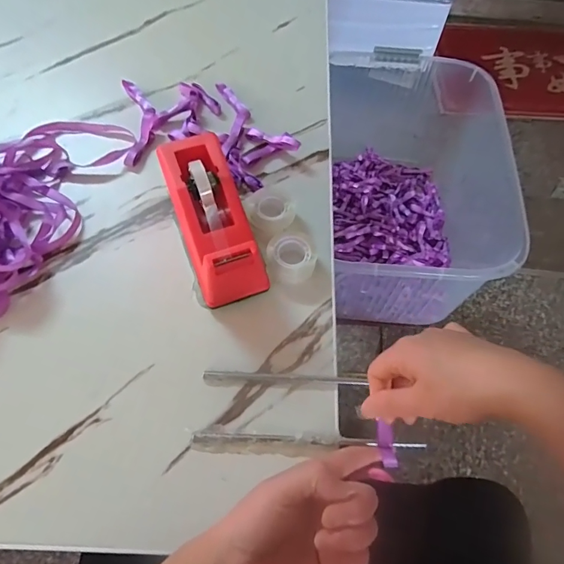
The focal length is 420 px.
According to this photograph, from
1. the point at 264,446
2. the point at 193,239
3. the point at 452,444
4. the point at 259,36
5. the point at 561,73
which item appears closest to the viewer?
the point at 264,446

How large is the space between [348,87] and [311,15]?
3.501 feet

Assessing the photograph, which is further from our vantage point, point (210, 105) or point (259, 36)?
point (259, 36)

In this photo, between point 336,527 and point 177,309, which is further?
point 177,309

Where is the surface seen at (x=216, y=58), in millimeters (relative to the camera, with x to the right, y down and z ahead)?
(-87, -297, 562)

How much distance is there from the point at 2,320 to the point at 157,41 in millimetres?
410

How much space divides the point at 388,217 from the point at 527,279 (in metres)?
0.692

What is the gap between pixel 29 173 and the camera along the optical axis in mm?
453

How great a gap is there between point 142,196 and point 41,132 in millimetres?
154

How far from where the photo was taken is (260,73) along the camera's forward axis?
0.548 meters

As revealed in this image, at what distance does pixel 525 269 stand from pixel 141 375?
1309 millimetres

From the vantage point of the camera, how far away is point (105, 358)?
1.193 ft

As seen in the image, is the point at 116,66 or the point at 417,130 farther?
the point at 417,130

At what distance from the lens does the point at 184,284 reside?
399 millimetres

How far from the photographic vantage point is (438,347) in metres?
0.280

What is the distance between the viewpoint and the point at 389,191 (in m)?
0.936

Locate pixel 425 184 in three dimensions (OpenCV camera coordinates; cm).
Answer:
(32.9, -22.4, 96.7)

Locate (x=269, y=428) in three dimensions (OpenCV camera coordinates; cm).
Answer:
(-1.0, 11.9, 34.2)

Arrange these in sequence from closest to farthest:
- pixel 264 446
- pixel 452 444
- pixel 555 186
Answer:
pixel 264 446, pixel 452 444, pixel 555 186

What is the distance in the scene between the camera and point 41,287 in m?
0.396

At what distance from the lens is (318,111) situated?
52.0 cm

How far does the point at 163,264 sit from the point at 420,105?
1489 millimetres

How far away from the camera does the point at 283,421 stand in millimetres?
345
